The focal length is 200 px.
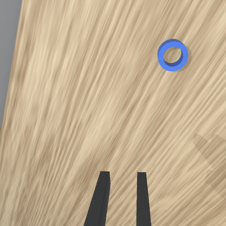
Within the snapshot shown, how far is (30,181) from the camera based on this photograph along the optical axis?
1.779ft

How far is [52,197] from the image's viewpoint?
0.572 metres

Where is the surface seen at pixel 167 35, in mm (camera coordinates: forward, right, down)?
(311, 89, -124)

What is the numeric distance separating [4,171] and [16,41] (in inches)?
13.26

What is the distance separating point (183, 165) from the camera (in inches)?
17.98

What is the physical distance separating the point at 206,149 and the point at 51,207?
0.458m

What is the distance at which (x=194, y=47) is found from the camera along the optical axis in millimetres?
315

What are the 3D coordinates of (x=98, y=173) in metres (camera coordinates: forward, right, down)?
(0.500, -0.034, 0.148)

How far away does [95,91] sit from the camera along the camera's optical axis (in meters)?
0.381

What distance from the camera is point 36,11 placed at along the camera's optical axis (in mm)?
322

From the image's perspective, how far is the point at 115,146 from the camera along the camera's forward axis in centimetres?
44.8

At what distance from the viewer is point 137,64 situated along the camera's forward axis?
1.124 feet

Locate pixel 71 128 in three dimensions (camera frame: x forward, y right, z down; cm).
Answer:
(43.5, -8.6, 3.3)

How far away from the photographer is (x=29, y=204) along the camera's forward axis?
0.599 metres

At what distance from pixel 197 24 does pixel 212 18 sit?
0.023m
